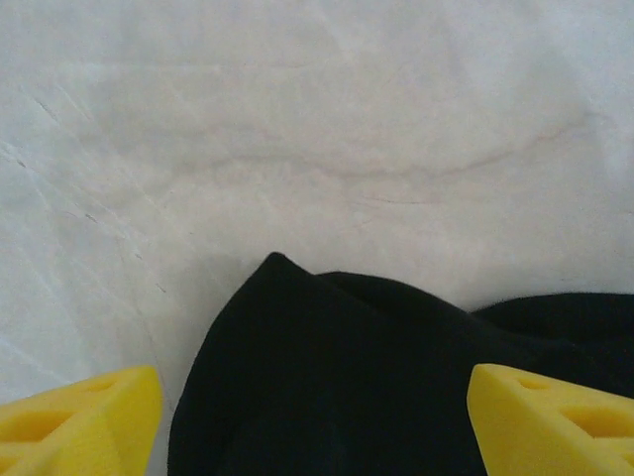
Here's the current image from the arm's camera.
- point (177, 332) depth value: 16 cm
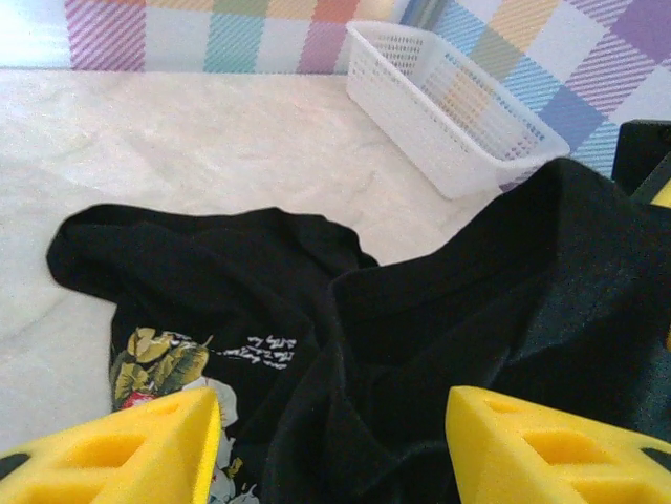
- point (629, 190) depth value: 17 cm
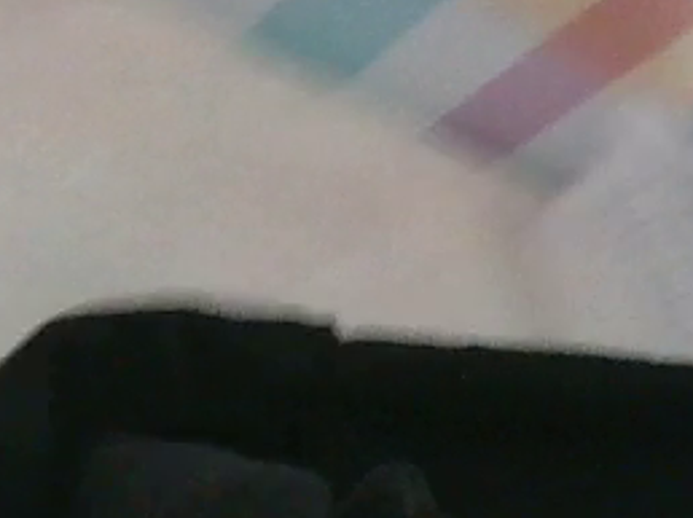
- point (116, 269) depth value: 41 cm
